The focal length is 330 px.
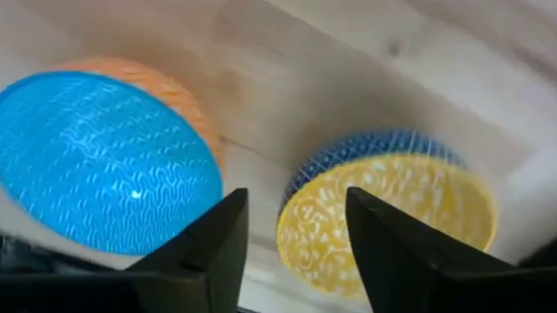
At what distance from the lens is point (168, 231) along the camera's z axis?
188 mm

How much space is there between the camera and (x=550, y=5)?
0.514 ft

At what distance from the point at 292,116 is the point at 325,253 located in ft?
0.274

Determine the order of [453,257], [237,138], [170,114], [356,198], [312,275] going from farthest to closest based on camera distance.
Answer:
[237,138] > [312,275] > [170,114] > [356,198] > [453,257]

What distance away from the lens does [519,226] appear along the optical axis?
0.235m

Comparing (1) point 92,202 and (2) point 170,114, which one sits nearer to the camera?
(2) point 170,114

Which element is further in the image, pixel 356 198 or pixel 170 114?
pixel 170 114

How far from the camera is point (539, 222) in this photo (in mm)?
231

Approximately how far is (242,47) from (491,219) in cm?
15.6

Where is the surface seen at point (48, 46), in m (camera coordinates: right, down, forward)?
(-0.139, -0.067, 0.195)

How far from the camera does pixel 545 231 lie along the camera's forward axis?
23.5 cm

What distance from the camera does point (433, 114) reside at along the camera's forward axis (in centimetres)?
19.4

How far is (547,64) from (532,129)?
3.9 centimetres

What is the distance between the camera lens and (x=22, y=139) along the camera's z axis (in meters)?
0.157

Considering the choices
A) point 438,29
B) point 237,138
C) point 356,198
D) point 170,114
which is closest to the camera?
point 356,198

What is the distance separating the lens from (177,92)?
0.154m

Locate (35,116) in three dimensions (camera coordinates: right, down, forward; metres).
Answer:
(-0.114, -0.018, 0.151)

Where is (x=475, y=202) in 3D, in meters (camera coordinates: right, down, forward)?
(0.093, 0.022, 0.158)

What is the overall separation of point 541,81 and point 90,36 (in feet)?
0.827

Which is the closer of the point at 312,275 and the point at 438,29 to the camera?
the point at 438,29

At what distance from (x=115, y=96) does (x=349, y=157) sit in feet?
0.353

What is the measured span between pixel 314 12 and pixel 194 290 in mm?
155

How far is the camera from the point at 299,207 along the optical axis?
168 millimetres
